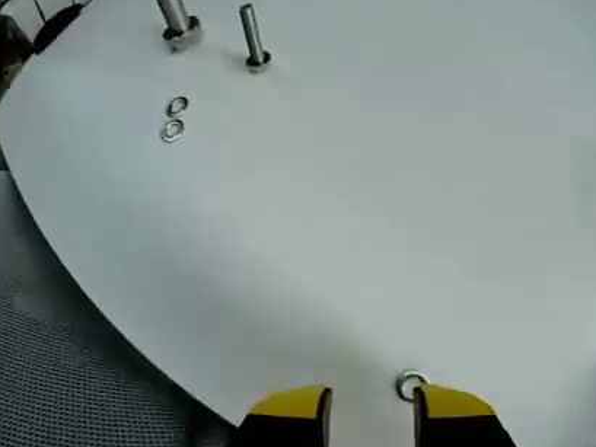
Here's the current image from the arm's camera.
Measured from the camera, the white counter at (453, 123) sits behind point (260, 412) by 0.104 metres.
Measured from the camera, point (526, 21) sits behind point (551, 326) by 0.082 metres.
Measured from the camera, point (308, 54) sits behind the thinner stud at (252, 35) by 0.030 metres.
In this image, the depth of point (347, 273) is roughly 0.168 metres.
The picture puts point (191, 95) at a depth of 0.221 metres.
The range from the camera to point (188, 165) is 0.201 metres.
